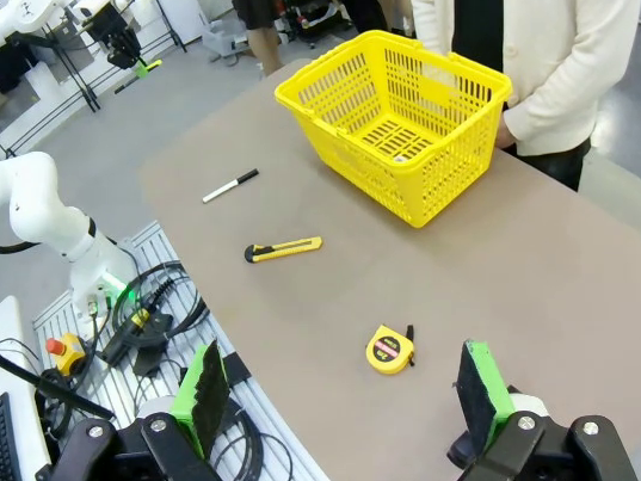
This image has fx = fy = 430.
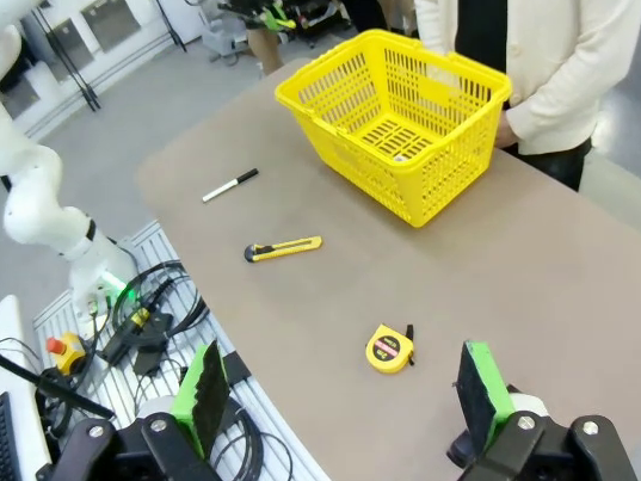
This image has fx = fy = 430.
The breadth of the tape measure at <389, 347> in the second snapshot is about 6.5 cm.
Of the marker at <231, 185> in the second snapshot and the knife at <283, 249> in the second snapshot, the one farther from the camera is the marker.
